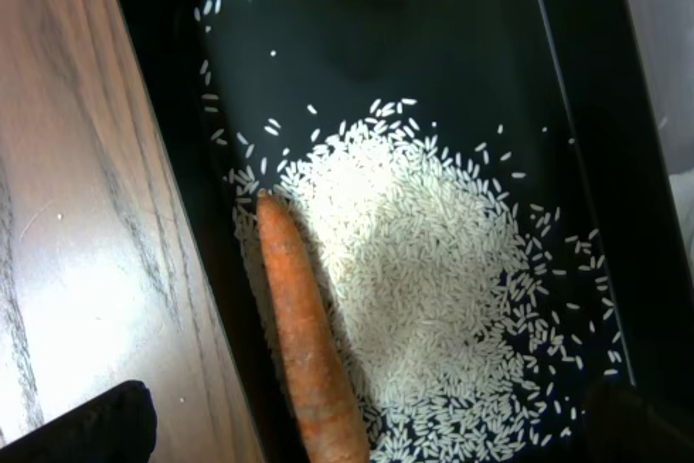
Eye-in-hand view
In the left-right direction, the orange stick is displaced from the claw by 2.1 cm left.
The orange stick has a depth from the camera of 18.9 cm.
